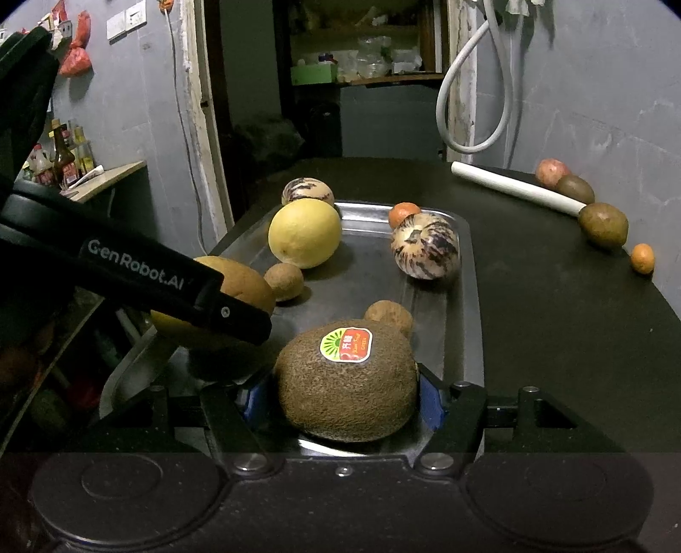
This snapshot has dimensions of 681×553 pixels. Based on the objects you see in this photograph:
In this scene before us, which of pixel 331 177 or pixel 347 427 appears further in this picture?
pixel 331 177

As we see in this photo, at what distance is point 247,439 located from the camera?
65 mm

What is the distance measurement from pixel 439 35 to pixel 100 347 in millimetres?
2341

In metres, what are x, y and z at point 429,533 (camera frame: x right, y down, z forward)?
(0.013, 0.036, 0.037)

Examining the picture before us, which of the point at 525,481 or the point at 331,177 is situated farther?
the point at 331,177

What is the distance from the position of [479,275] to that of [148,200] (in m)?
1.076

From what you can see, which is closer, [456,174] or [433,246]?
[433,246]

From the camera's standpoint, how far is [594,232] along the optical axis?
0.269 meters

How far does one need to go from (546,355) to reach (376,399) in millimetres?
137

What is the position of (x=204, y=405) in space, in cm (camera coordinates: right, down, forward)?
(-3.9, 3.2, 8.0)

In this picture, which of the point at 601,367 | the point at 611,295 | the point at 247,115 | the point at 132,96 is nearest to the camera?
the point at 601,367

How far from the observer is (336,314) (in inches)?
8.53

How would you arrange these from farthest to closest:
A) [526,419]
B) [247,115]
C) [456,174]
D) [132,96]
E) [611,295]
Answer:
[247,115]
[132,96]
[456,174]
[611,295]
[526,419]

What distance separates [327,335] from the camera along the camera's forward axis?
122mm

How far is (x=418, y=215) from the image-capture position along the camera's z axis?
0.228 m

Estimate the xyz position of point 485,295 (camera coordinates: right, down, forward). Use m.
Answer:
(0.108, 0.001, 0.226)

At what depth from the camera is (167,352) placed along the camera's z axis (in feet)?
0.610

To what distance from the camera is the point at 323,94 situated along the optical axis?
1717mm

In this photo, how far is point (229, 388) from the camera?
0.095 meters

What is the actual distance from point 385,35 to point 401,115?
104.6 centimetres

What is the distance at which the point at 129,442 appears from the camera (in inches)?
2.12

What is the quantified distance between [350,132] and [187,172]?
0.602 meters

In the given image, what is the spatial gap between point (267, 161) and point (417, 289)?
1605mm
